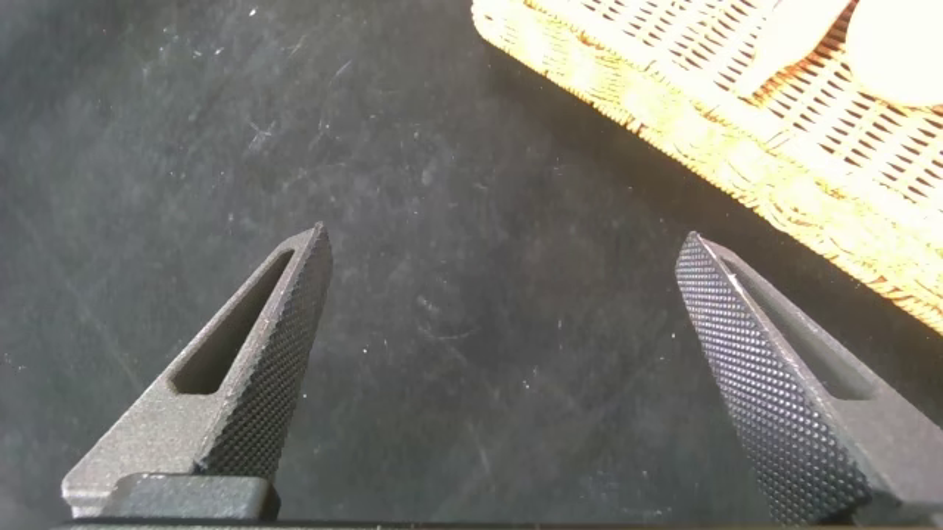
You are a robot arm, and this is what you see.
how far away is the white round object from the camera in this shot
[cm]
20.8
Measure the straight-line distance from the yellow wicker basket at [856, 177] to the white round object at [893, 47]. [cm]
9.2
